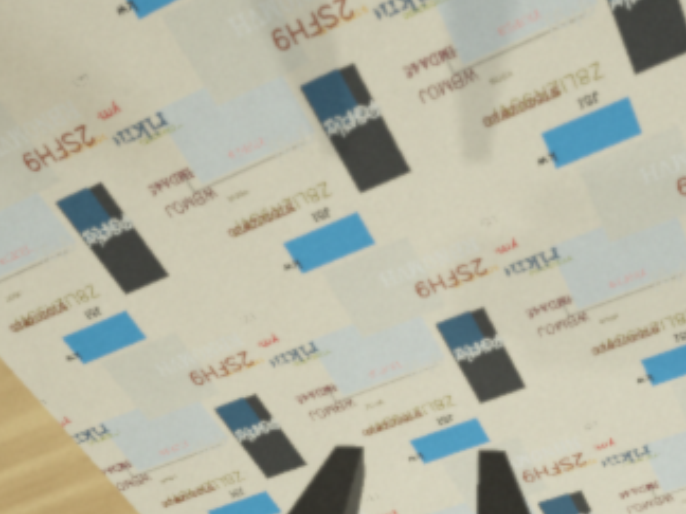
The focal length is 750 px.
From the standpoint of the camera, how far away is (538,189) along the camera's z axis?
0.545ft

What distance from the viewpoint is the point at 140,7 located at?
16.4 cm

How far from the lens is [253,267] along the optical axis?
18.9 cm

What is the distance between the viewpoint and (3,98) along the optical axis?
0.180m

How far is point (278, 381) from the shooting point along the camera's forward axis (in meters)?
0.205

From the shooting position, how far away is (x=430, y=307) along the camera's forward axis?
18.6cm

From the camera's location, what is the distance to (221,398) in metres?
0.211

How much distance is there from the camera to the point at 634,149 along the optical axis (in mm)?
158

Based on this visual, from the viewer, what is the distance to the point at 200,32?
6.46 inches
